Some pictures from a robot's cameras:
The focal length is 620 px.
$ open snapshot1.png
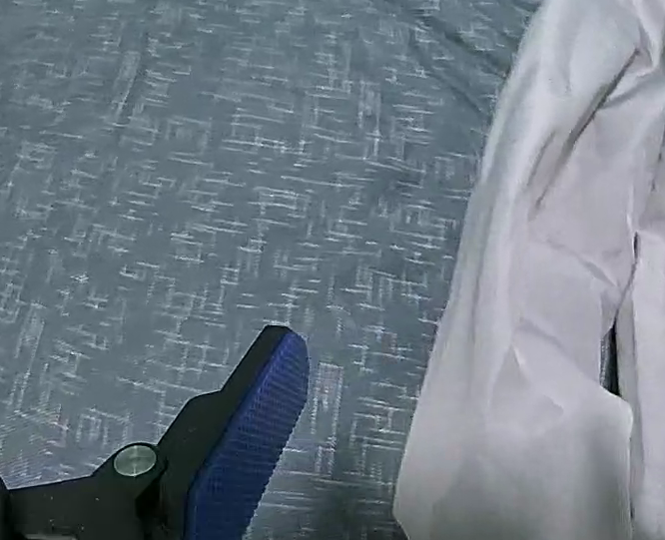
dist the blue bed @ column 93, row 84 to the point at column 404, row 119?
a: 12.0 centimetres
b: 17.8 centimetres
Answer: b: 17.8 centimetres
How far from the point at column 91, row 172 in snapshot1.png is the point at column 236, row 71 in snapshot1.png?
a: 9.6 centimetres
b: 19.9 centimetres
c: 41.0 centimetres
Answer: a: 9.6 centimetres
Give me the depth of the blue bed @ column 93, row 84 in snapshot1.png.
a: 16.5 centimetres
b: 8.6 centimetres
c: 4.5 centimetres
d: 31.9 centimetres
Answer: d: 31.9 centimetres
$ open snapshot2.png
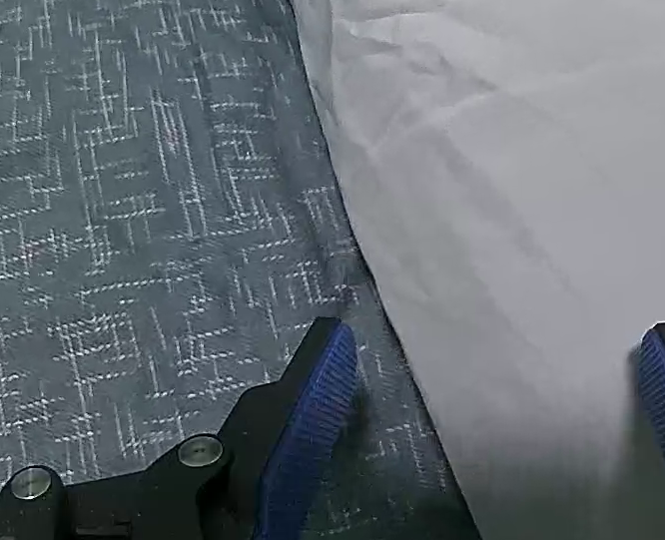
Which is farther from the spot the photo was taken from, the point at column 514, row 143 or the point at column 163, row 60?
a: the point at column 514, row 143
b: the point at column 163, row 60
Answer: b: the point at column 163, row 60
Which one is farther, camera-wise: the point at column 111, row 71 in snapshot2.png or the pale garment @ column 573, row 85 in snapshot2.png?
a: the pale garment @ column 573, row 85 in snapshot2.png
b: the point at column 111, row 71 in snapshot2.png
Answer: b: the point at column 111, row 71 in snapshot2.png
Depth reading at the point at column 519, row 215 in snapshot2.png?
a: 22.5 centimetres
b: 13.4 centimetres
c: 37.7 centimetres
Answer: b: 13.4 centimetres
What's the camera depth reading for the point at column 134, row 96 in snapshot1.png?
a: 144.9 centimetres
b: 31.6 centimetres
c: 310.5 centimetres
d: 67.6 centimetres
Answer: b: 31.6 centimetres
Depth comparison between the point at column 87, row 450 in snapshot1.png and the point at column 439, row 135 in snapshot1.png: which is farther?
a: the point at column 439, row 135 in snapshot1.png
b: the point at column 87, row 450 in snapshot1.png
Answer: a: the point at column 439, row 135 in snapshot1.png
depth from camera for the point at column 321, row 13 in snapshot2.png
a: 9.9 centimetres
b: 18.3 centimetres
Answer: b: 18.3 centimetres
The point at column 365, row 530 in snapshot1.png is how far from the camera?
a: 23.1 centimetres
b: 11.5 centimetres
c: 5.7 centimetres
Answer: a: 23.1 centimetres
